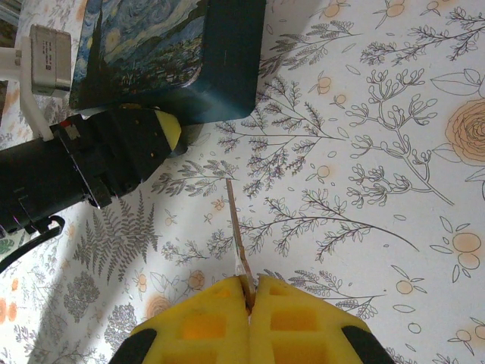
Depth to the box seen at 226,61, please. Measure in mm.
Its depth is about 214 mm.
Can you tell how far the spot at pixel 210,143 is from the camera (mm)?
The camera is 279 mm from the spot at pixel 210,143.
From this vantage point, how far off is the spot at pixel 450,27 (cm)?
I'd estimate 18.6 cm.
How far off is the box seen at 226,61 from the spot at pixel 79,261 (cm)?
30.8 cm
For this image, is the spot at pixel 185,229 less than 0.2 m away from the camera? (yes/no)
No
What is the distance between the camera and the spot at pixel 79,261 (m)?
It's roughly 0.366 m from the lens.
